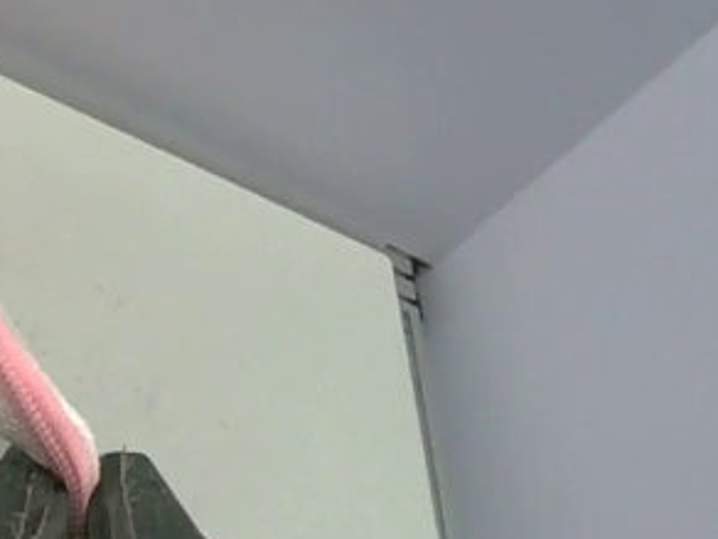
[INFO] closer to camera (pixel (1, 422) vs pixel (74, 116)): pixel (1, 422)
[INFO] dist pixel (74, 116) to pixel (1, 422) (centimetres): 68.7
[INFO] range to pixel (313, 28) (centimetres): 80.2
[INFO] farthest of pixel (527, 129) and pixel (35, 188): pixel (527, 129)
